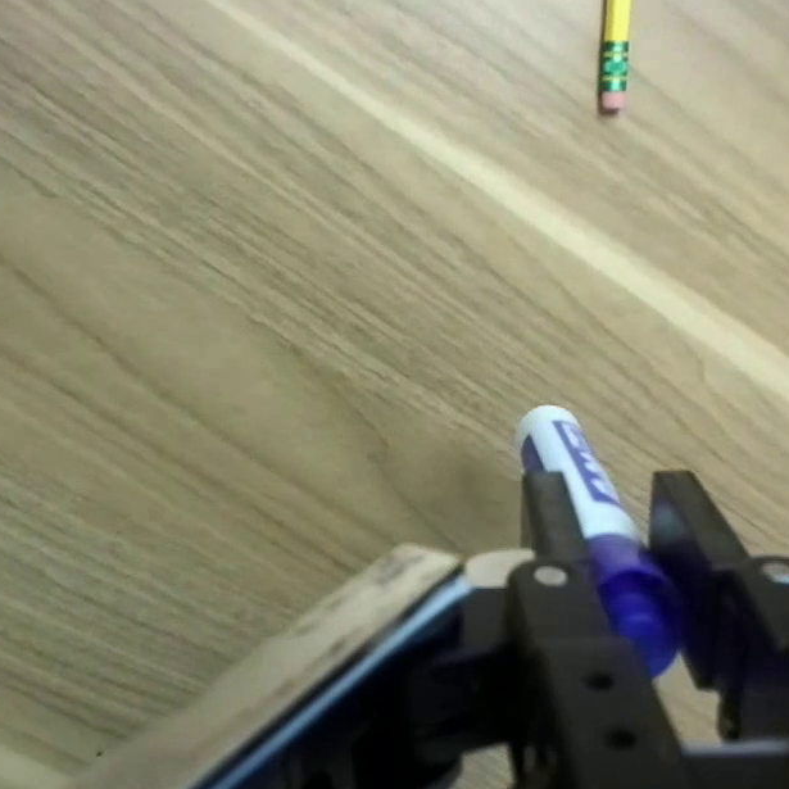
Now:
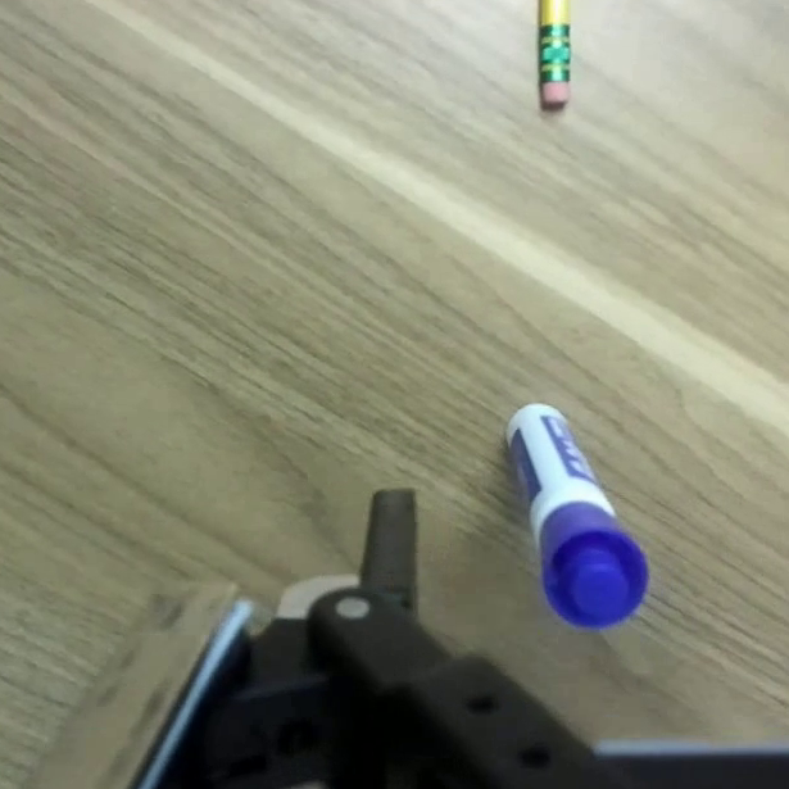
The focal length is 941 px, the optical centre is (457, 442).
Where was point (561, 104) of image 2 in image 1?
[616, 110]
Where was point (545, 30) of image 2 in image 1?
[608, 45]
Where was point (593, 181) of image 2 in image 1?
[638, 177]
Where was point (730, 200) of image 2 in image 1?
[753, 199]
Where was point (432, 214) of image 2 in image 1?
[498, 202]
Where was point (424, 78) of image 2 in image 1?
[497, 81]
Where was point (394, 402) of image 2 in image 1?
[455, 365]
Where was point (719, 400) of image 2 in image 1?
[732, 370]
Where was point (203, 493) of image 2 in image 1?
[282, 441]
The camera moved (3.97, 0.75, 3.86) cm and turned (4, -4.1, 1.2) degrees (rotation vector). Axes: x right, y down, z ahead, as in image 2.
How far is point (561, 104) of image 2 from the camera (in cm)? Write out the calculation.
In image 1: (616, 110)
Lens distortion: small
Without the rotation = (616, 110) rotated by (-4, 4.1, -1.2) degrees = (676, 174)
Disparity in x = 676 − 561 = 115 px
Pixels from centre = 676 − 457 = 219 px
Depth = (focal length × move right − pixels from centre × move ahead) / disparity = (941 × 3.97 − 219 × 3.86) / 115 = (3735.77 − 845.34) / 115 = 2890.43 / 115 = 25.1 cm
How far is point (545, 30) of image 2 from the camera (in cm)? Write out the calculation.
In image 1: (608, 45)
Lens distortion: small
Without the rotation = (608, 45) rotated by (-4, 4.1, -1.2) degrees = (665, 112)
Disparity in x = 665 − 545 = 120 px
Pixels from centre = 665 − 457 = 208 px
Depth = (focal length × move right − pixels from centre × move ahead) / disparity = (941 × 3.97 − 208 × 3.86) / 120 = (3735.77 − 802.88) / 120 = 2932.89 / 120 = 24.4 cm
